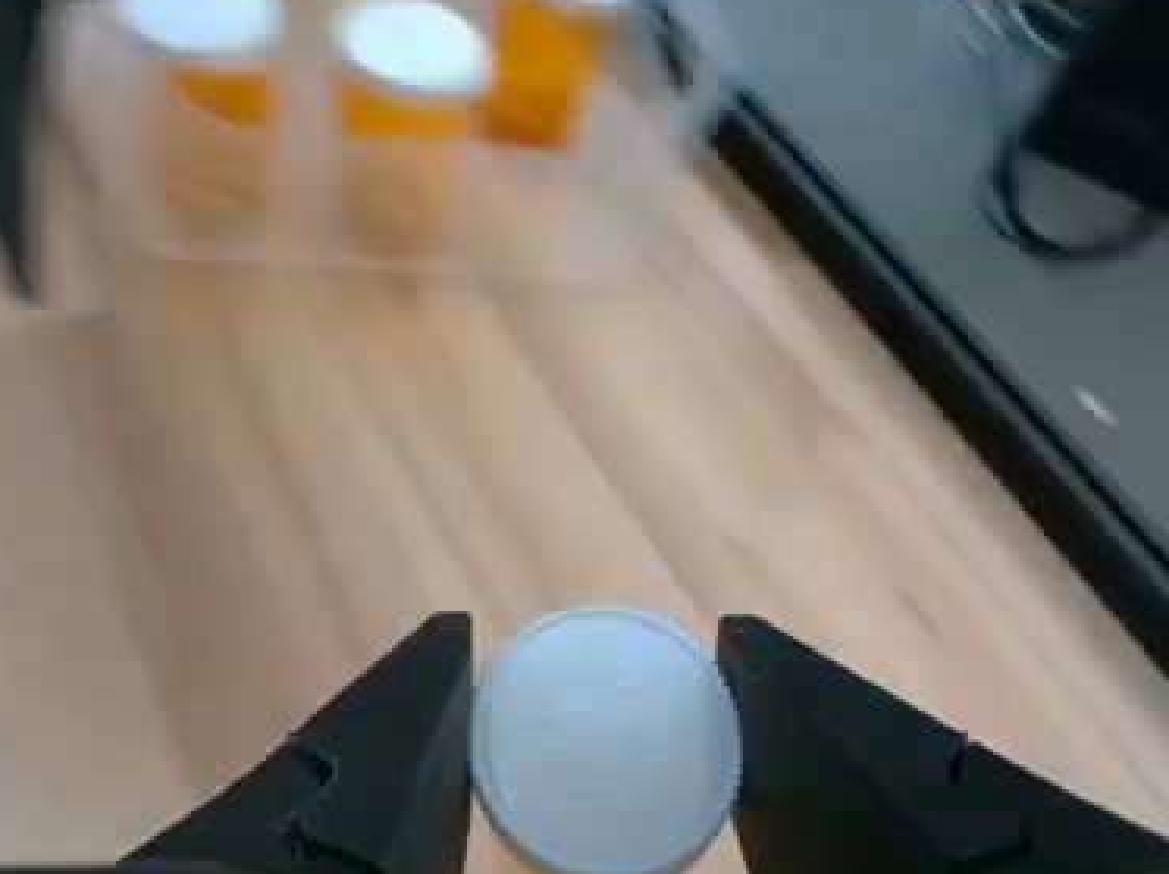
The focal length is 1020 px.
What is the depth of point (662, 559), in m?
0.303
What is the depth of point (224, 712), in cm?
25.1
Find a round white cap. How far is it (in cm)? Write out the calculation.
Position in the image: (408, 45)
Edges: (341, 23), (488, 67)
Size in the image = √((488 - 341)² + (67 - 23)²) = 153 px
Real size ≈ 4.6 cm
Depth = focal length × real size / size in the image = 1020 × 4.6 / 153 = 30.7 cm
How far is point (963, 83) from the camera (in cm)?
221.5
